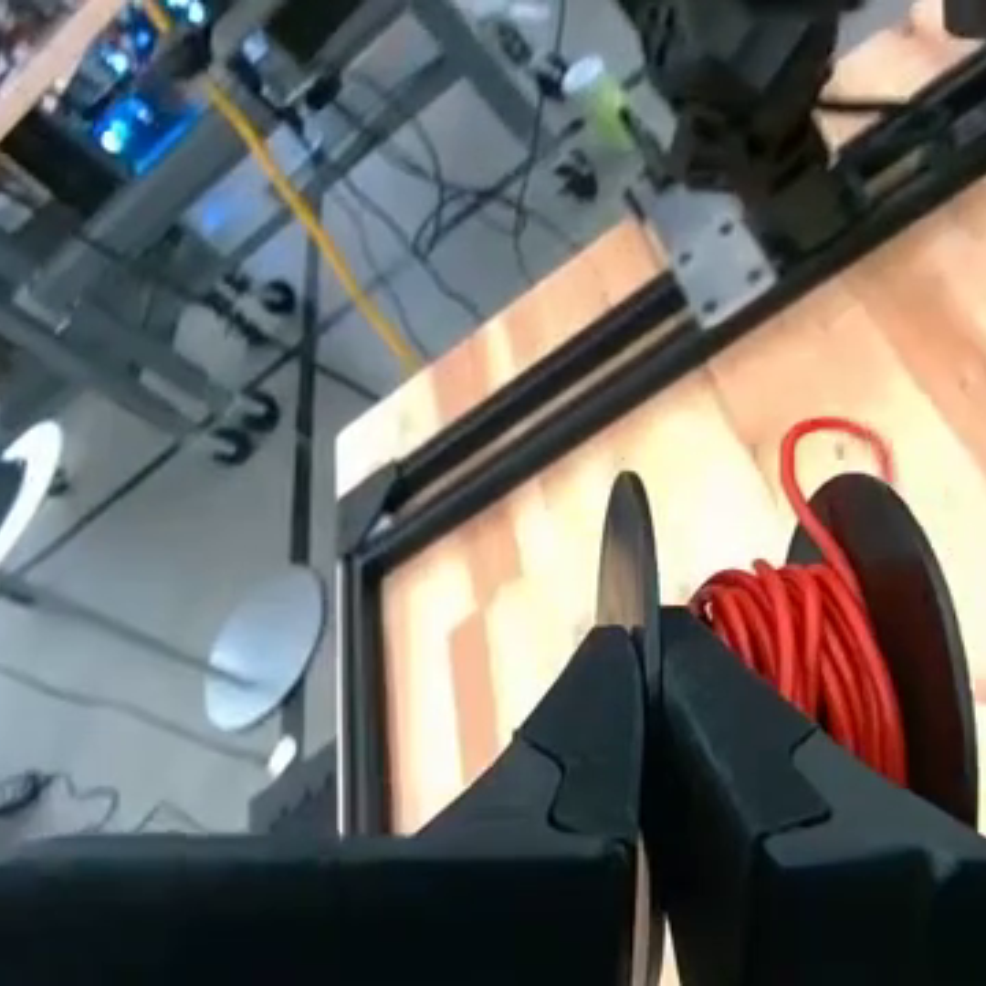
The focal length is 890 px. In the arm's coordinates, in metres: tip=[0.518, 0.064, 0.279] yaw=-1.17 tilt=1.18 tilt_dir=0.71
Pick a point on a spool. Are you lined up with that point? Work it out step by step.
Spool: pixel (916, 631)
Spot straight below the gripper: right of the picture
Error right in the picture ≈ 0.027 m (as if seen from straight overhead; perspective puts the point's pixel left of the landing spot)
Error up in the picture ≈ 0.002 m
Picture right, in the arm's axes = (cos(yaw), sin(yaw)) = (cos(-1.17), sin(-1.17)) = (0.390, -0.921)
Picture up, in the arm's axes = (-sin(yaw), cos(yaw)) = (0.921, 0.390)
Move = error right × picture right + error up × picture up = 0.027 × (0.390, -0.921) + 0.002 × (0.921, 0.390) = (0.012, -0.024) m
Goal = tip + move = (0.518, 0.064) + (0.012, -0.024) = (0.530, 0.040) m
Distance to move = √(0.012² + (-0.024)²) = 0.027 m
Lined up (within 0.02 m)? 0.027 ≥ 0.02, so no
